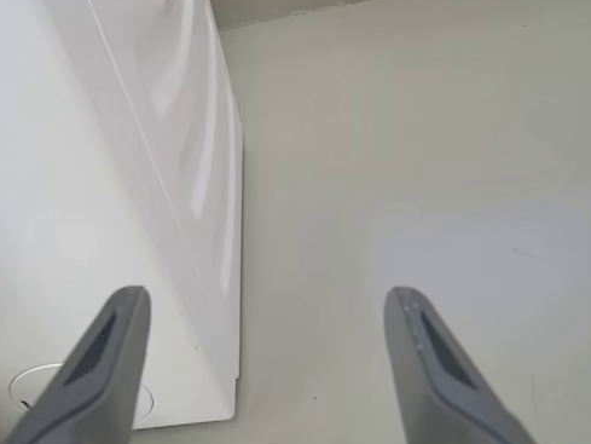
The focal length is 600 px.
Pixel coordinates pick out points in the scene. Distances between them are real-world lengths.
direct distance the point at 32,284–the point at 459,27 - 73.4 centimeters
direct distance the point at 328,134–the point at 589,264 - 32.7 centimeters
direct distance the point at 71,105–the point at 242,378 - 32.2 centimeters
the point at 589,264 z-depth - 54.8 centimeters
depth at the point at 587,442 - 44.0 centimeters
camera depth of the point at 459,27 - 87.6 centimeters
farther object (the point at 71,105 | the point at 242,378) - The point at 242,378
